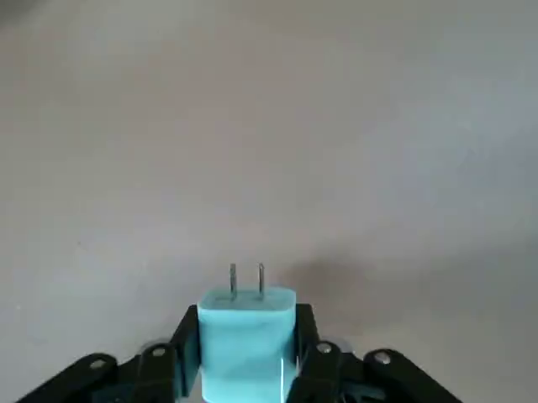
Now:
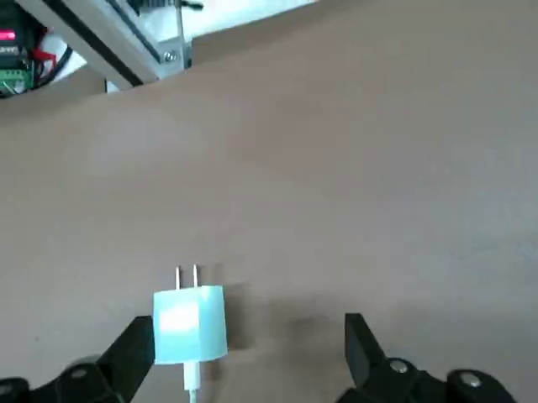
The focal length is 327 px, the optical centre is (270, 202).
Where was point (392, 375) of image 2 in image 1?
on the gripper
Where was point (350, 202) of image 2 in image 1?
[379, 40]
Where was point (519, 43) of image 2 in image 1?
out of view
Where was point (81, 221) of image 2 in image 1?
[96, 122]
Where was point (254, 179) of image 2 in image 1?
[272, 39]
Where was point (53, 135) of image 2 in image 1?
[38, 41]
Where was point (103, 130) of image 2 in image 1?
[94, 23]
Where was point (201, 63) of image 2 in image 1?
out of view
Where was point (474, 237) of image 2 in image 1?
[515, 45]
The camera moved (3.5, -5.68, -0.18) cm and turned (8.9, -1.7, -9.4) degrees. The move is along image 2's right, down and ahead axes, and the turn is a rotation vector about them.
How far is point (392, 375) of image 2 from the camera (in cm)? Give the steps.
In image 1: it moves with the camera, so can't triangulate
Depth by eye ≈ 9.2 cm
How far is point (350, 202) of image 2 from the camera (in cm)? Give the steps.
In image 1: (379, 40)
Lens distortion: small
Corrected for the turn = (379, 40) rotated by (-8.9, 1.7, 9.4) degrees = (403, 117)
Parallax in y = 117 - 202 = -85 px
Pixels from centre = 117 - 202 = -85 px
Depth = (focal length · move down - pixels from centre · move ahead) / parallax = (327 · (-5.68) - (-85) · (-0.18)) / (-85) = (-1857.36 - 15.3) / (-85) = -1872.66 / (-85) = 22.0 cm
